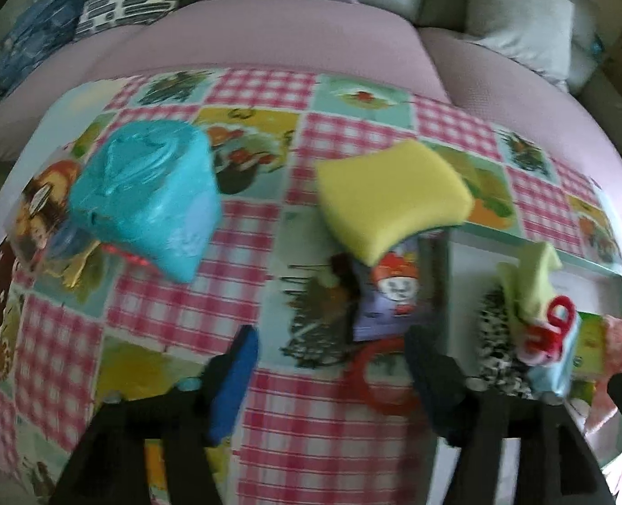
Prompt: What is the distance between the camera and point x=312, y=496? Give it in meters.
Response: 0.128 m.

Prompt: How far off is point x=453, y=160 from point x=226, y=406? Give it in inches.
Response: 11.6 in.

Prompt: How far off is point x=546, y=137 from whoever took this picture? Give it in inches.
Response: 13.3 in.

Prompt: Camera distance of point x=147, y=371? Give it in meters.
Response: 0.155 m.

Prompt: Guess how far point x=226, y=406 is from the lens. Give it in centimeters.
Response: 7.1 cm.

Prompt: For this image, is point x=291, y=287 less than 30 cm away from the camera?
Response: Yes.

